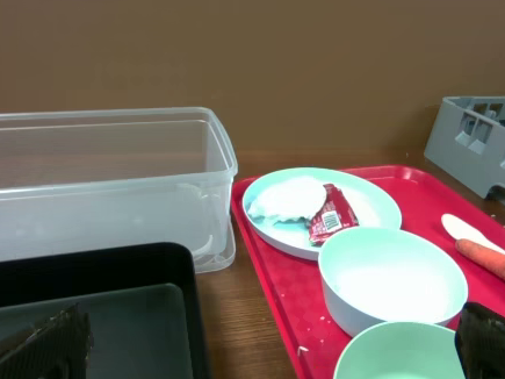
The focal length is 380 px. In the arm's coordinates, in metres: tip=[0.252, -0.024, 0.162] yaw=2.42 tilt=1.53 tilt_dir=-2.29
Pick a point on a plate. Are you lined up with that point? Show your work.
Plate: pixel (375, 208)
Going straight down, the gripper lands: below the image
Offset right in the image ~ 0.131 m
Offset up in the image ~ 0.327 m
Image right, in the arm's axes = (cos(yaw), sin(yaw)) = (cos(2.42), sin(2.42)) = (-0.751, 0.661)
Image up, in the arm's axes = (-sin(yaw), cos(yaw)) = (-0.661, -0.751)
Move = offset right * image right + offset up * image up = 0.131 * (-0.751, 0.661) + 0.327 * (-0.661, -0.751) = (-0.315, -0.159) m
New position = tip + move = (0.252, -0.024) + (-0.315, -0.159) = (-0.063, -0.183) m
Length of the move = sqrt((-0.315)**2 + (-0.159)**2) = 0.353 m
Lined up (within 0.02 m)? 0.353 >= 0.02, so no
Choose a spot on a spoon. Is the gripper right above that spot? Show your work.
Spoon: pixel (460, 229)
Going straight down, the gripper lands: below the image
Offset right in the image ~ 0.221 m
Offset up in the image ~ 0.291 m
Image right, in the arm's axes = (cos(yaw), sin(yaw)) = (cos(2.42), sin(2.42)) = (-0.751, 0.661)
Image up, in the arm's axes = (-sin(yaw), cos(yaw)) = (-0.661, -0.751)
Move = offset right * image right + offset up * image up = 0.221 * (-0.751, 0.661) + 0.291 * (-0.661, -0.751) = (-0.358, -0.072) m
New position = tip + move = (0.252, -0.024) + (-0.358, -0.072) = (-0.106, -0.096) m
Length of the move = sqrt((-0.358)**2 + (-0.072)**2) = 0.365 m
Lined up (within 0.02 m)? 0.365 >= 0.02, so no
